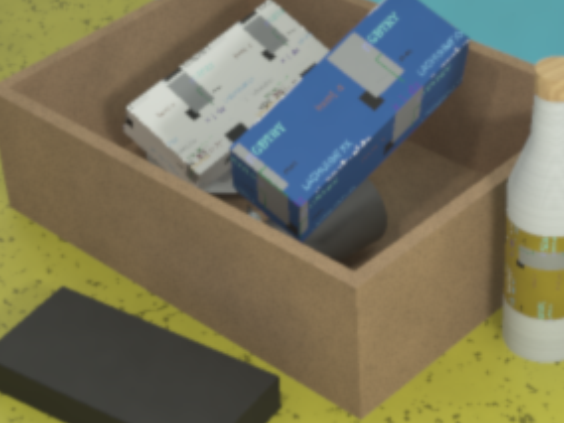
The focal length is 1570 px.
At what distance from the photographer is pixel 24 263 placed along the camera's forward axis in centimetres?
128.0

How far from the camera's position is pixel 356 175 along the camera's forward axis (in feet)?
3.885

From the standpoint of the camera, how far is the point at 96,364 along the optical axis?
1127 mm

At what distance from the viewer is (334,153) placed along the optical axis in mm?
1144

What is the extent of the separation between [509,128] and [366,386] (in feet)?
0.973

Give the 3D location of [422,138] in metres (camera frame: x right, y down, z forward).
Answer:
(0.121, -0.064, 1.371)

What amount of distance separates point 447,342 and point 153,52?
40.1 cm

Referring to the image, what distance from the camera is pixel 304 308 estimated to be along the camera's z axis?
1.096 metres

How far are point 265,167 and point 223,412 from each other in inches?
7.16

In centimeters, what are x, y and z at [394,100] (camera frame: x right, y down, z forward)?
(8.3, -8.2, 116.2)

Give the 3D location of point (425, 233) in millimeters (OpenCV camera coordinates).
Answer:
(99, 15, 1085)

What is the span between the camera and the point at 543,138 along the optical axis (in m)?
1.056

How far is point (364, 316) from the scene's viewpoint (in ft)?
3.487

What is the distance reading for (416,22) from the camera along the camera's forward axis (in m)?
1.190

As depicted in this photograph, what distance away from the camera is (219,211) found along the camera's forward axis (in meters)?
1.119
